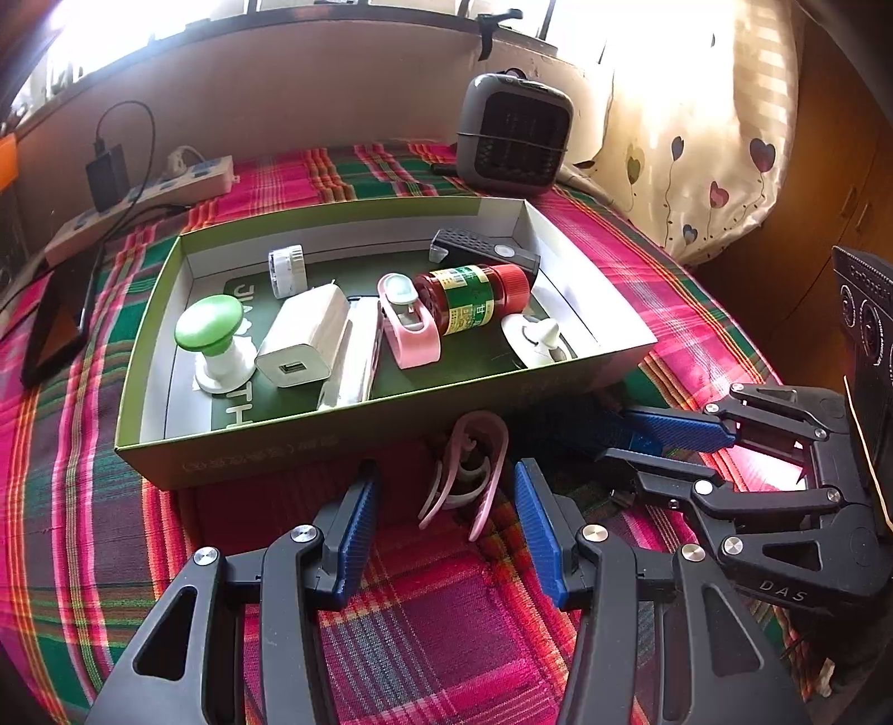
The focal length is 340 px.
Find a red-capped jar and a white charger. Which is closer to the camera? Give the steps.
Red-capped jar: at (463, 298), depth ≈ 15.4 cm
White charger: at (299, 351), depth ≈ 12.2 cm
Comparison: 12.2 < 15.4
Closer to the camera: white charger
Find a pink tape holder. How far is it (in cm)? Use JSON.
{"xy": [411, 328], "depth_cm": 14.6}
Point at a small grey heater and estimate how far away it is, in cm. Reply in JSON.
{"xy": [513, 121], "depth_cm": 26.4}
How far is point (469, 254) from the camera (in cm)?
19.1
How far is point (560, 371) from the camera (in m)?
0.13
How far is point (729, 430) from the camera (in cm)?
11.4
